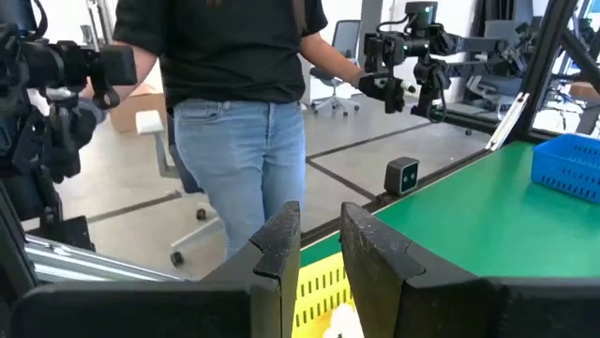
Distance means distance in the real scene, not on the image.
The vector from the spot at pixel <190, 202> to the spot at pixel <431, 70> has a length of 71.1 in.
The spot at pixel <350, 178> and the spot at pixel <457, 119> are 62.8 in apart.
The range from the camera to the spot at pixel <190, 202> is 84.2 in.
From the viewpoint of this photo, the spot at pixel <374, 191> is 86.7 in away.
In camera coordinates, the spot at pixel <431, 70> has a depth of 31.9 in.
Of the spot at pixel <16, 181> and the spot at pixel <597, 159>, nearest the camera position is the spot at pixel <16, 181>.
Taking depth into account, the spot at pixel <16, 181> and the spot at pixel <597, 159> are 34.8 in apart.
